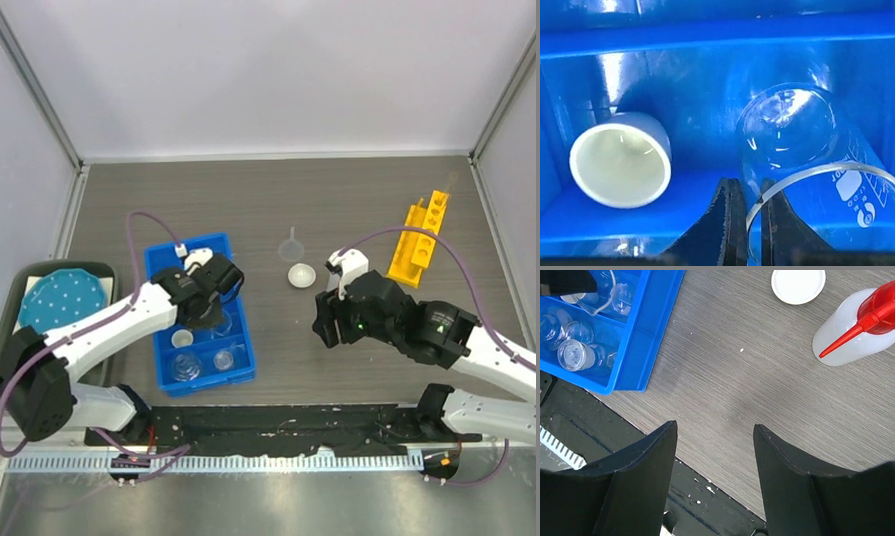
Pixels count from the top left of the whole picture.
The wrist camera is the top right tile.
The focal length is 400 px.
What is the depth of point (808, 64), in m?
0.206
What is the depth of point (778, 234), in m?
0.093
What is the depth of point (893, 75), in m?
0.198
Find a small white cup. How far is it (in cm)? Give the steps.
Position in the image: (621, 164)
Endpoints: (570, 160), (671, 160)
Size in pixels = 671 - 570 = 101 px
True size ~ 4.6 cm
Distance = focal length * true size / size in pixels = 400 * 4.6 / 101 = 18.2 cm
